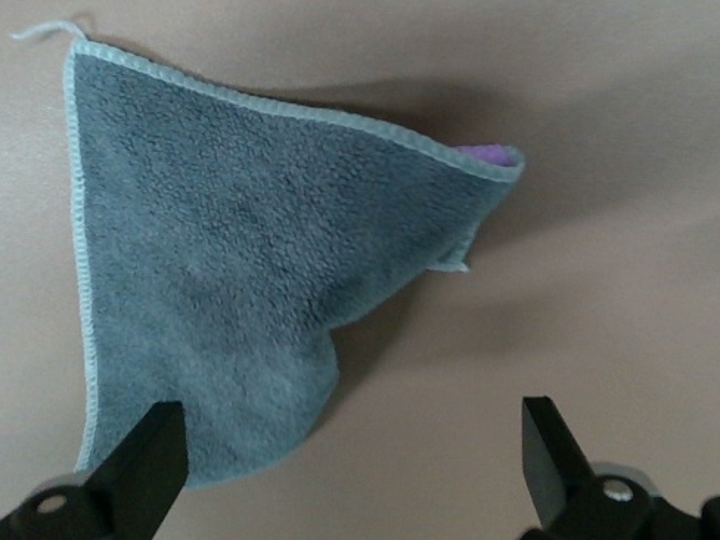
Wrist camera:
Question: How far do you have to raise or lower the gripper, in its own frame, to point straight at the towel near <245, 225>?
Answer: up: 47 mm

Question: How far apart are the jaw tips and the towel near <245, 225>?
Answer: 72 mm

